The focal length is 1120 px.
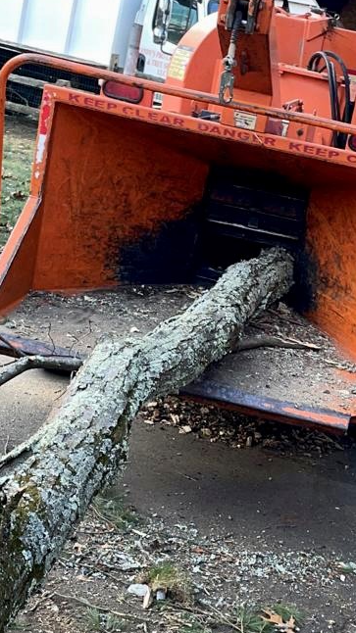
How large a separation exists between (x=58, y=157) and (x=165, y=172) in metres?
0.79

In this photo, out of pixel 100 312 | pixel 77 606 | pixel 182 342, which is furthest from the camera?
pixel 100 312

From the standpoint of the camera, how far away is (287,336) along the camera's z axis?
5713mm

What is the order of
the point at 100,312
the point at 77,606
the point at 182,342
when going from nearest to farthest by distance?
the point at 77,606
the point at 182,342
the point at 100,312

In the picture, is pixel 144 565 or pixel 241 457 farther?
pixel 241 457

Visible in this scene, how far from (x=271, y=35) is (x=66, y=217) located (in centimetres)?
158

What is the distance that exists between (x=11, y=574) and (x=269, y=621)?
1546mm

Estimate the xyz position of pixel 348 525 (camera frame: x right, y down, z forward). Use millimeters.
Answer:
(774, 951, 4999)

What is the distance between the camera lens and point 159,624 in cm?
382

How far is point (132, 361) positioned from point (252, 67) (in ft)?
8.61

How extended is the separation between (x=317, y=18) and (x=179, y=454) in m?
2.93

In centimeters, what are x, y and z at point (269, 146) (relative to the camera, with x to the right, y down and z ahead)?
(40, -73, 488)

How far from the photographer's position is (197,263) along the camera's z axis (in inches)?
248

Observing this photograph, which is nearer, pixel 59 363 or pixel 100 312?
pixel 59 363

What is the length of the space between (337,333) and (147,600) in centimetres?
220

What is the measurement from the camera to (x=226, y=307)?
5027 millimetres

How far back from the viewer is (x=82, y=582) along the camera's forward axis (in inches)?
158

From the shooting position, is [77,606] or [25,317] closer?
[77,606]

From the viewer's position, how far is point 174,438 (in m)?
5.64

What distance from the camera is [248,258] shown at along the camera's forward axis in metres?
6.29

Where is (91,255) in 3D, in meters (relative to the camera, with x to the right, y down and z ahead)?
(-0.43, -0.31, 5.76)

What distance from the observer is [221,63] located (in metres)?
6.45

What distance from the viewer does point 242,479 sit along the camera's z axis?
5.27 meters
